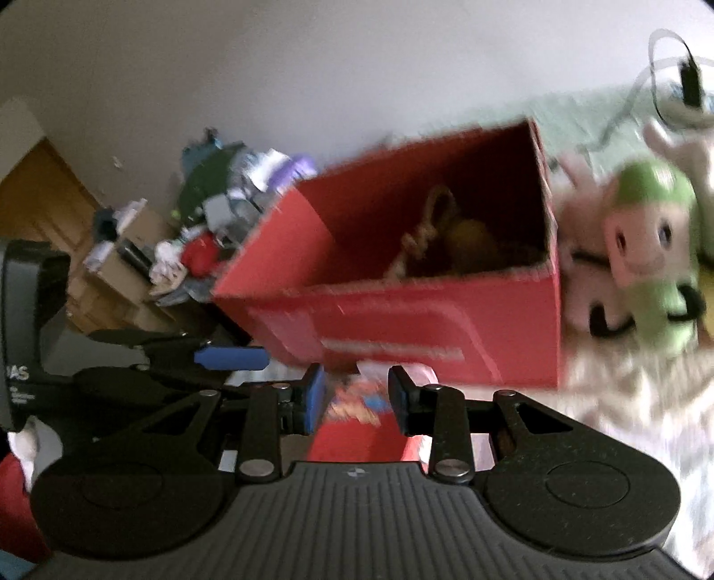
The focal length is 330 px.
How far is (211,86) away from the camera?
0.792 meters

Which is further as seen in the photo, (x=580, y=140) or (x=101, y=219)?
(x=101, y=219)

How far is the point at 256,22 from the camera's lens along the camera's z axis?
22.97 inches

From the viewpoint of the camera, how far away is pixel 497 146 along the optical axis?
26.8cm

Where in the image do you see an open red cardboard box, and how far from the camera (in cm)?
[400,321], 20.6 cm

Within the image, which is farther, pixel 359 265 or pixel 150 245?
pixel 150 245

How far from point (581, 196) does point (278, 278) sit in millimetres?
321

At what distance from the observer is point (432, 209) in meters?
0.307

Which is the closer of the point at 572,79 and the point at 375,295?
the point at 375,295

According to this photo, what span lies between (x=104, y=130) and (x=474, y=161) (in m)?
1.765

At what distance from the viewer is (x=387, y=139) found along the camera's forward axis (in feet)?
2.456

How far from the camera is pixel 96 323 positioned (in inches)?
74.96

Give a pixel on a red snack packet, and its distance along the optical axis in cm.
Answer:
(357,418), 23.7 cm

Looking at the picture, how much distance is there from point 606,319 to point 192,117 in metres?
1.200

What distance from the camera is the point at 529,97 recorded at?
1.681ft

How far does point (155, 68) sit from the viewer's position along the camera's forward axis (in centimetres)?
77.6

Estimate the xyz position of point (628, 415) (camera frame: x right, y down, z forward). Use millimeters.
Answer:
(189, 88, 161)

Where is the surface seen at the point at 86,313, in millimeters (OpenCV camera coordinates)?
(-2013, 185, 1863)

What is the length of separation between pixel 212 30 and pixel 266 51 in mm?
196
